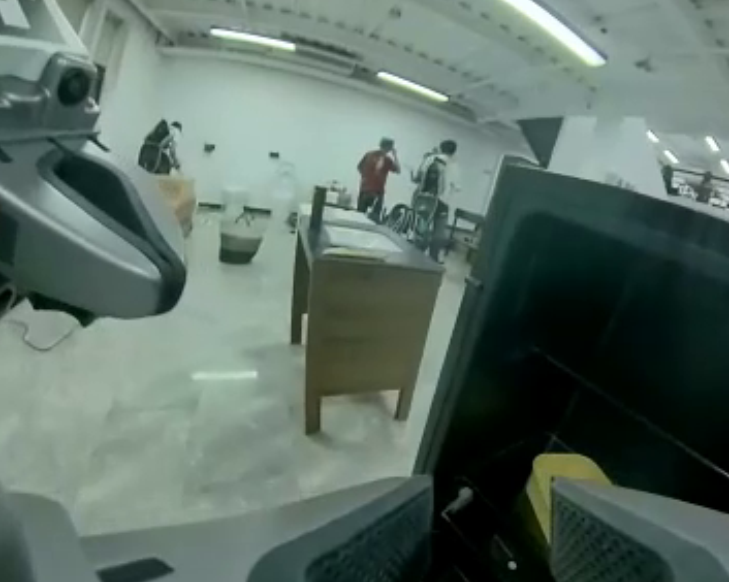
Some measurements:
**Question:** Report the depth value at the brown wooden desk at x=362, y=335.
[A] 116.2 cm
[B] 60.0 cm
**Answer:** [A]

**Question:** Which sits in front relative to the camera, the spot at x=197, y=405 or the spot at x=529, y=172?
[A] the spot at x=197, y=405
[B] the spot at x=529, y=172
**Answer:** [B]

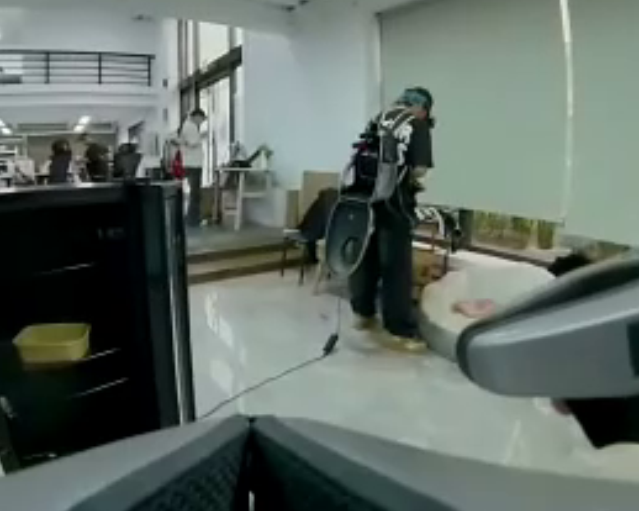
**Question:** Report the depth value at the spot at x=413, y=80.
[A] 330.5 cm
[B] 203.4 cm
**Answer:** [A]

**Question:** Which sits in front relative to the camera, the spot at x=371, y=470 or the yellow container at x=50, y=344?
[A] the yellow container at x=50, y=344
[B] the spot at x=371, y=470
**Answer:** [B]

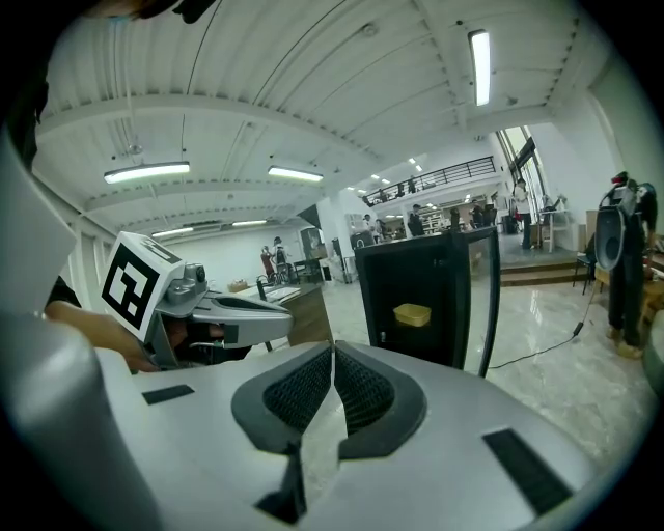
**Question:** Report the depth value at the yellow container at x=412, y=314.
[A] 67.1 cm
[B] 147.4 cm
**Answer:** [A]

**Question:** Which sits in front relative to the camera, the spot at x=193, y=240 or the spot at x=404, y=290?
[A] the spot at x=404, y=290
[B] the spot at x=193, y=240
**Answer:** [A]

